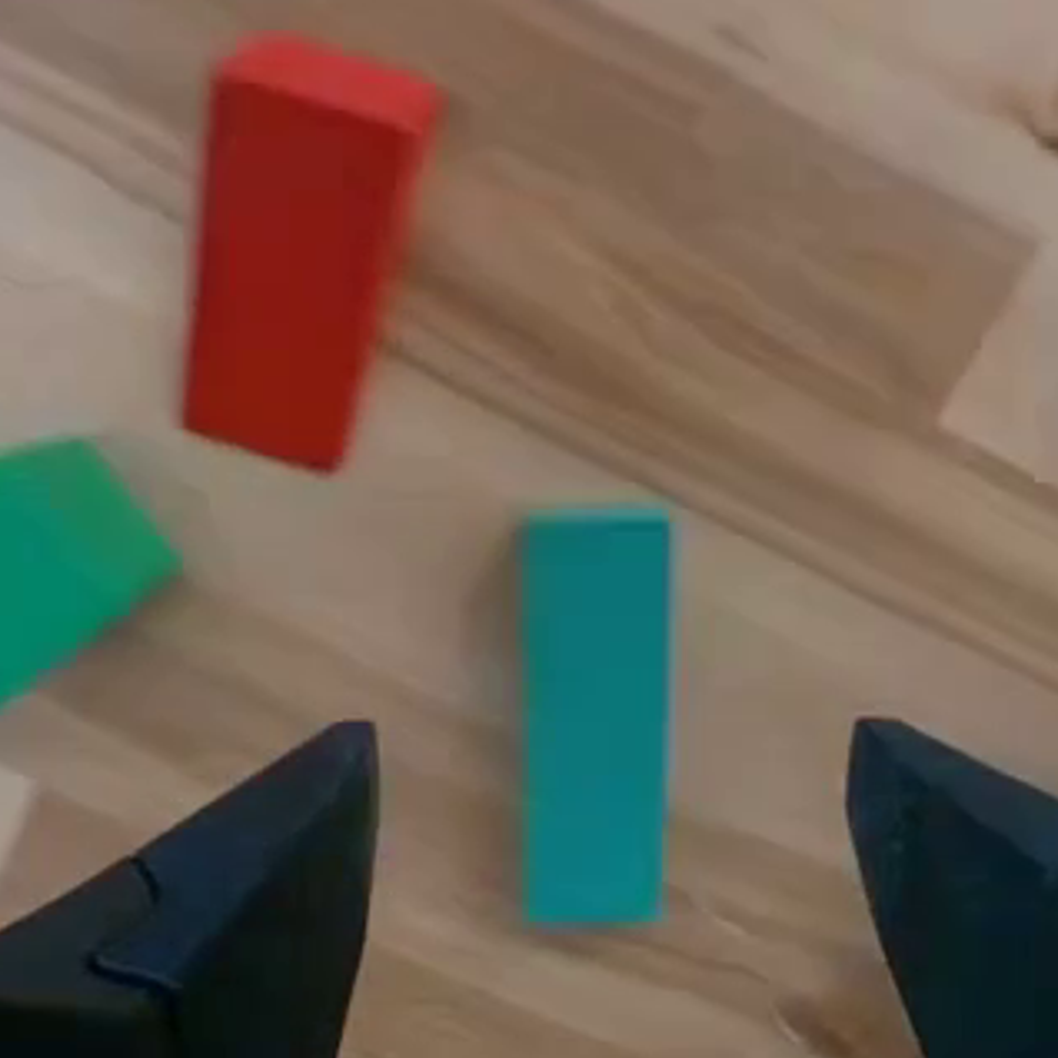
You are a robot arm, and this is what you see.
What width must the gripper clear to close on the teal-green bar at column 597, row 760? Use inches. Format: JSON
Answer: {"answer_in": 1.0}
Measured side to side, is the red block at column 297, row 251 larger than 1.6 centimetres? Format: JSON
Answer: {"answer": true}
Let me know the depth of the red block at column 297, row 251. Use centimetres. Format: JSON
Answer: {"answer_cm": 16.5}
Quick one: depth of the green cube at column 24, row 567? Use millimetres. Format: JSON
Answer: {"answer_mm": 164}
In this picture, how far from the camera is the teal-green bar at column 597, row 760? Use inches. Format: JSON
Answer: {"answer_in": 7.4}
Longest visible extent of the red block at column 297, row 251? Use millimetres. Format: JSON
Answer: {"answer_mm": 65}
